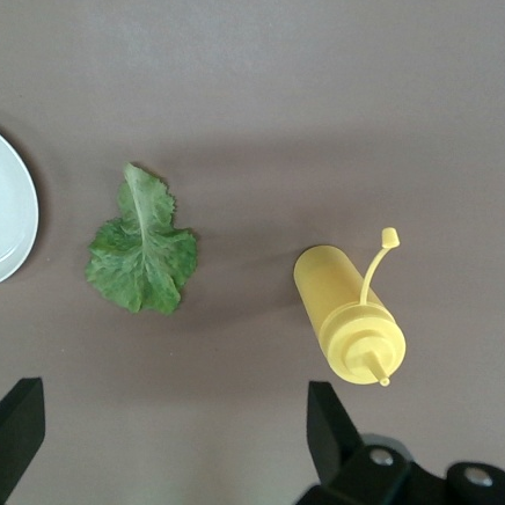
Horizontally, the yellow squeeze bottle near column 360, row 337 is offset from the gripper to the right.
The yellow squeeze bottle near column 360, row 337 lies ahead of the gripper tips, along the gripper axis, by 16.9 centimeters.
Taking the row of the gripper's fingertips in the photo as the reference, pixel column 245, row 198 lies above it.
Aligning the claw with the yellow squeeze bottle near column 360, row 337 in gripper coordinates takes 12.6 centimeters right and 4.2 centimeters down.
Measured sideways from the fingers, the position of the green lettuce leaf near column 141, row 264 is 6.0 centimeters left.
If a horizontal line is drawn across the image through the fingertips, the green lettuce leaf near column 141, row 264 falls above it.
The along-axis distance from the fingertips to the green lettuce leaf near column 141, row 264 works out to 32.6 centimeters.
